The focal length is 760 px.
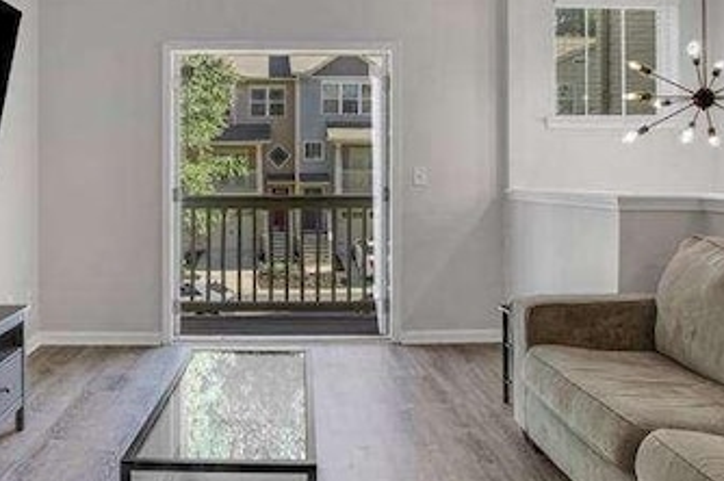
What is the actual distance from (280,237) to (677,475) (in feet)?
20.9

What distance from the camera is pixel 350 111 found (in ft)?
52.1

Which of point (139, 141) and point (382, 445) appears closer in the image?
point (382, 445)

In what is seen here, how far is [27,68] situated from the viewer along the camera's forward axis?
469cm

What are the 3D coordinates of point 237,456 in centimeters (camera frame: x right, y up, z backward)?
(-34, -59, -208)

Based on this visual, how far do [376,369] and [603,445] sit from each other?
231 centimetres

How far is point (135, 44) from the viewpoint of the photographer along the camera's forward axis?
4978mm

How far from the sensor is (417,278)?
5296 millimetres

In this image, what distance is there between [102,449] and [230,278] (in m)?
4.84

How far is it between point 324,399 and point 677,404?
1950 millimetres

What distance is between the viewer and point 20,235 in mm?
4612

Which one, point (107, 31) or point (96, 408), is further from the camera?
point (107, 31)

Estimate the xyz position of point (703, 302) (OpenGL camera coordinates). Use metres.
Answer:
(1.25, -0.22, -2.96)

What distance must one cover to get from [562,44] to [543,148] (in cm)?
78

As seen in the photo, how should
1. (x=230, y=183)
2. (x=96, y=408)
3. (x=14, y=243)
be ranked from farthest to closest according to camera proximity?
(x=230, y=183)
(x=14, y=243)
(x=96, y=408)

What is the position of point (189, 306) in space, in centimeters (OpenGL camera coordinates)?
(-142, -54, -617)

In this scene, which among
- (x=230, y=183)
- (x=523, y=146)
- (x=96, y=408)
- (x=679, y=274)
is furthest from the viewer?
(x=230, y=183)

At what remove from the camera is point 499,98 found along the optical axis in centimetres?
529

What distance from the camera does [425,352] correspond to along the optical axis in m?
5.10

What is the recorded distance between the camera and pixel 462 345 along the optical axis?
17.3ft

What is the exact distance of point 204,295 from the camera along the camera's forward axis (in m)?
6.68

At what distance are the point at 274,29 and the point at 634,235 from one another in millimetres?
2701
